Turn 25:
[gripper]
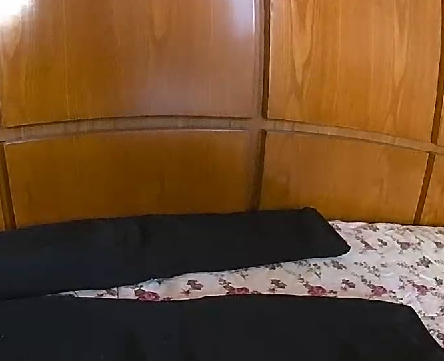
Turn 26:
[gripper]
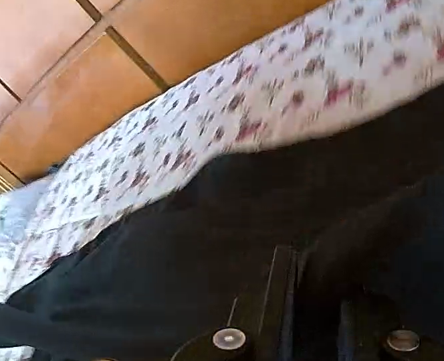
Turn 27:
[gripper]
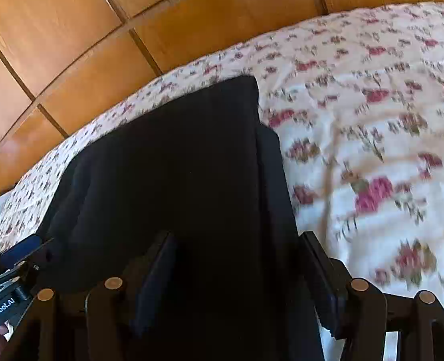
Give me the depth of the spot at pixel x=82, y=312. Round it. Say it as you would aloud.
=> six centimetres
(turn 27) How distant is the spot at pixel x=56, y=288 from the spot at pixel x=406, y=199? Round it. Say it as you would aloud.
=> twenty-six centimetres
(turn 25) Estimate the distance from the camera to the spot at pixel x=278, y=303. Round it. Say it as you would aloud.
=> forty centimetres
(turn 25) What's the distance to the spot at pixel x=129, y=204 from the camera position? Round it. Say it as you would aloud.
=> sixty-one centimetres
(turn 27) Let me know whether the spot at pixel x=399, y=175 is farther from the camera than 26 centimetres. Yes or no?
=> no
